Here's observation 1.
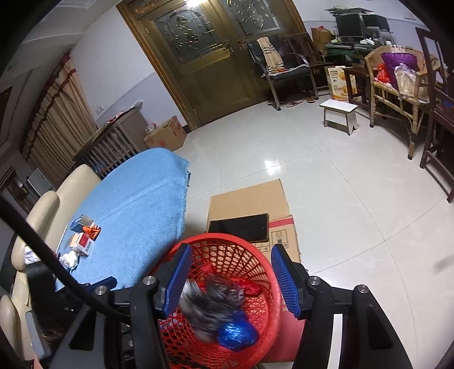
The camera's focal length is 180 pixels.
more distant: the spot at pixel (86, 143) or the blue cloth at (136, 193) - The spot at pixel (86, 143).
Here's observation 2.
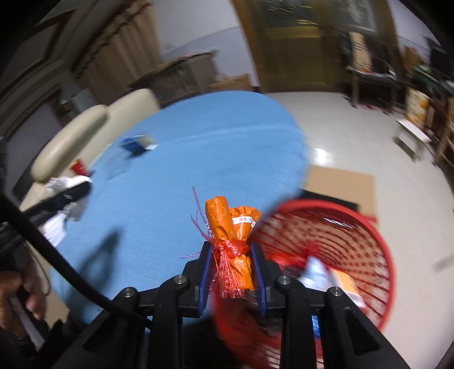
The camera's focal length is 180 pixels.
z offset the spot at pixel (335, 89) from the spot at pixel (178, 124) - 1.277 m.
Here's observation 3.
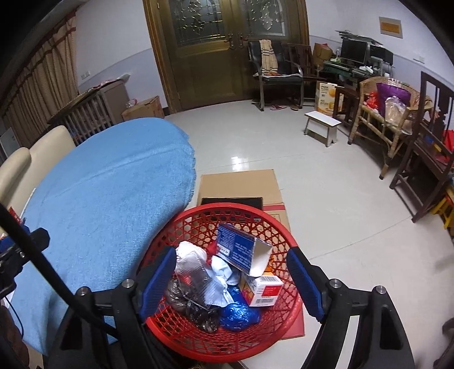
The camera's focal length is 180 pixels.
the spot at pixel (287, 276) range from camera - 0.235 m.
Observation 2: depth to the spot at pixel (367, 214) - 0.310 m.
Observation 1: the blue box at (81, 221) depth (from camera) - 0.399 m.
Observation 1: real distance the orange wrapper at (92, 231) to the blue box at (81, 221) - 0.090 m.
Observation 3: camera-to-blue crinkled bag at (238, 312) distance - 0.231 m.
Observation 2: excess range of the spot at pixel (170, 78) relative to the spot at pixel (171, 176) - 1.447 m.
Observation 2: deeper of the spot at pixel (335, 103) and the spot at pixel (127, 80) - The spot at pixel (127, 80).
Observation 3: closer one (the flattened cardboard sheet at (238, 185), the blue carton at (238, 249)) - The blue carton.
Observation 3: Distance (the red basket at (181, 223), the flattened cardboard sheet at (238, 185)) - 0.246 m.
